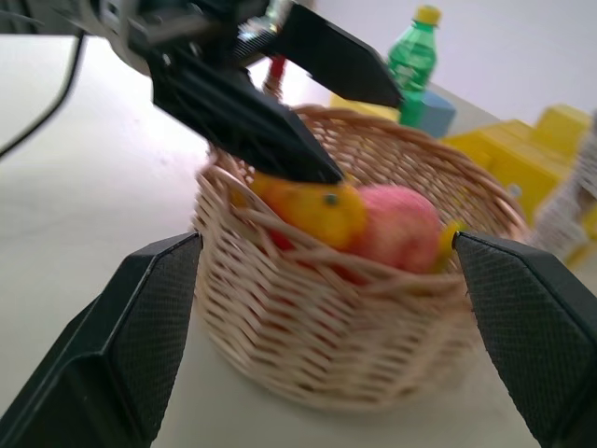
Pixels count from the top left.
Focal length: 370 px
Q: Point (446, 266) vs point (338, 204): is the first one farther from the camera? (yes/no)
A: Yes
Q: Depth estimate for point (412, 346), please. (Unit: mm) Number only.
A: 163
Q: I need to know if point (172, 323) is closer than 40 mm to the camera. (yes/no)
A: No
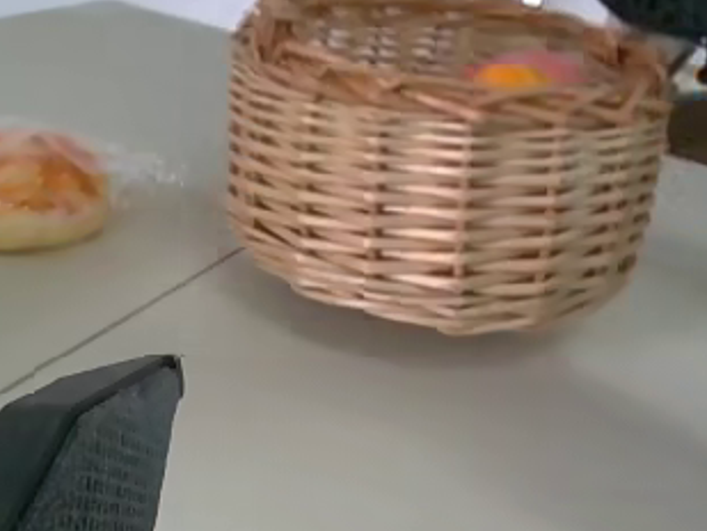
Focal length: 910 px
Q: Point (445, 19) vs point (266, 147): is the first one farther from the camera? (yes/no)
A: Yes
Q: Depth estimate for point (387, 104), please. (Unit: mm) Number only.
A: 338
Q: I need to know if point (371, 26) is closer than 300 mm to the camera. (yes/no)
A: No
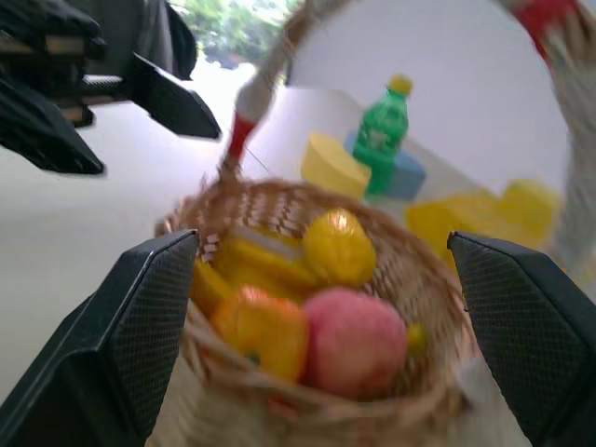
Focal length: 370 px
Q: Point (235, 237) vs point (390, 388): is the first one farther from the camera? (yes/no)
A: Yes
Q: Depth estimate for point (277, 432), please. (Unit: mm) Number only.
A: 134
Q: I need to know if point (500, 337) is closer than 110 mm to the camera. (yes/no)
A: Yes
